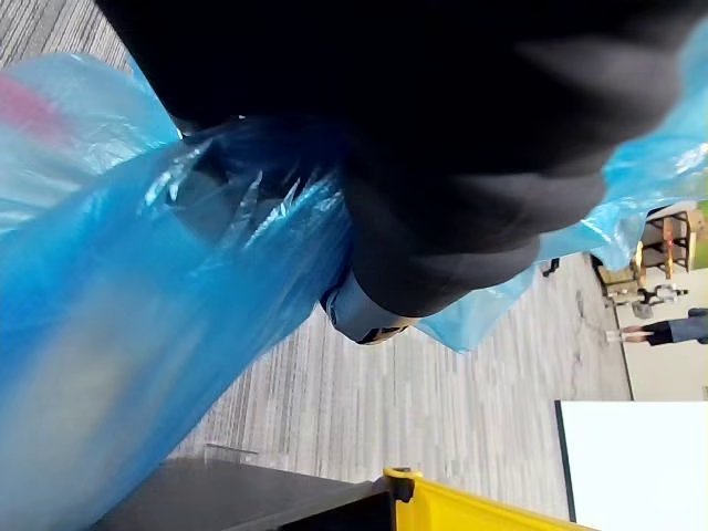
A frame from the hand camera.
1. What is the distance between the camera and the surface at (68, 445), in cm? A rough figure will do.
11
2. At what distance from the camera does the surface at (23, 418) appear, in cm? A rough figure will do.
11
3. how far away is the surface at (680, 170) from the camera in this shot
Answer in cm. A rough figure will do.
8
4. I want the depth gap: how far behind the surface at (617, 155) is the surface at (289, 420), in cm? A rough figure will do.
58
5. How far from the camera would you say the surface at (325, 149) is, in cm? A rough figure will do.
8
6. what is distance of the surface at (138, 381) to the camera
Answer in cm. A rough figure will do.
11
